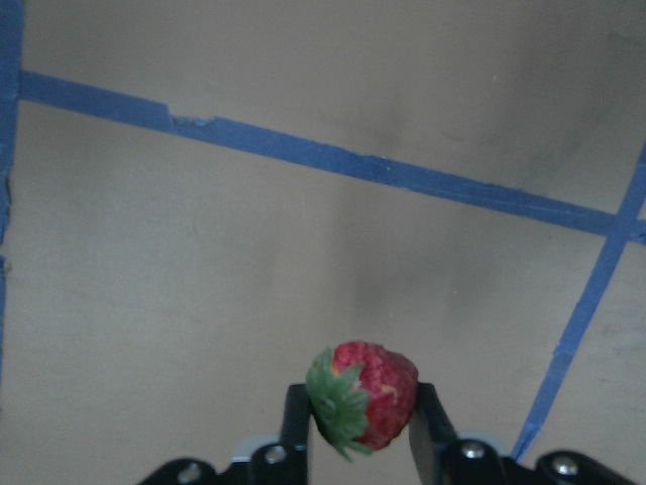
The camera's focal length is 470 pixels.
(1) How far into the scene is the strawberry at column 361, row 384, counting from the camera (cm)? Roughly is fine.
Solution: 13 cm.
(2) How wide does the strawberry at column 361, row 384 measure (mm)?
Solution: 33 mm.
